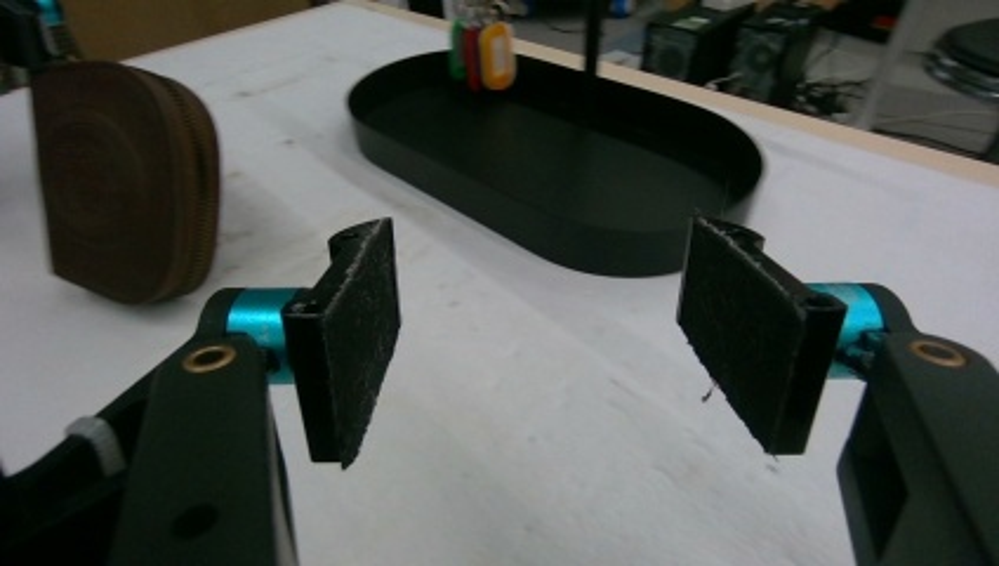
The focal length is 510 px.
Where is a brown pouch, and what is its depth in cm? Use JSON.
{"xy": [123, 123], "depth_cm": 22.3}
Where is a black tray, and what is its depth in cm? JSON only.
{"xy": [580, 166], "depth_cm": 33.8}
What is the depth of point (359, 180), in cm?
33.7
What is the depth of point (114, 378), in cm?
22.4
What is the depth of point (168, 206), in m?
0.228
